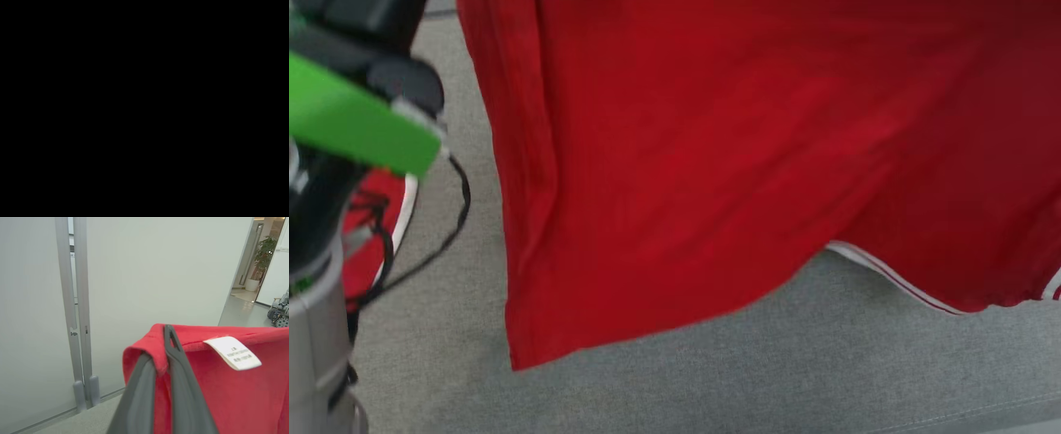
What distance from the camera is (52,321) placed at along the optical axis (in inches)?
20.55

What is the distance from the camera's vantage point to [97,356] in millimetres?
680

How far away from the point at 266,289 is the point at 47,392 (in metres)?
4.63

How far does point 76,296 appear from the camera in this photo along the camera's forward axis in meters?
0.53

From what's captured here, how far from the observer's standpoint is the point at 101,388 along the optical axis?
0.78 m

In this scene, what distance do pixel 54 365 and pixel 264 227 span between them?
5.14 m

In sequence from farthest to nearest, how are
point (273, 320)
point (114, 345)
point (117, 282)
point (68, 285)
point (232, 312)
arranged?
point (232, 312)
point (273, 320)
point (114, 345)
point (117, 282)
point (68, 285)

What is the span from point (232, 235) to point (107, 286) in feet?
2.63

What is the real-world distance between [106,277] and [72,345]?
11.62 inches

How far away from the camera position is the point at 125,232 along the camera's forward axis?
0.50 m

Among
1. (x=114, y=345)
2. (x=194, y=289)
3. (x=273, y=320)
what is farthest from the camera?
(x=273, y=320)

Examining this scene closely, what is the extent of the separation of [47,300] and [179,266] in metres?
0.56

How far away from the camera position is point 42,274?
0.44 meters

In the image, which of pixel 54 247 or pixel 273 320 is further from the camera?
pixel 273 320

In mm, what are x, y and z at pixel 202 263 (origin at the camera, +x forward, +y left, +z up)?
(766, -319, 340)

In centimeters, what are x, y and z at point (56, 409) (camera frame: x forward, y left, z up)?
(69.1, 39.7, -38.0)

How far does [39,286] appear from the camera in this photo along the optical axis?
456 millimetres

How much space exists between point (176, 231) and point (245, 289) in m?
4.71

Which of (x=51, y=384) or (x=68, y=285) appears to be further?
(x=51, y=384)

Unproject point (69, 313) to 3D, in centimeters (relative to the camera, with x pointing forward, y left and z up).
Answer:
(53.8, 26.1, 4.2)

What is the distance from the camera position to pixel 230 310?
306.0 centimetres

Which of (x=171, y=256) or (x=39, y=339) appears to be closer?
(x=39, y=339)

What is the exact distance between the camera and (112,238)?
49.3 cm
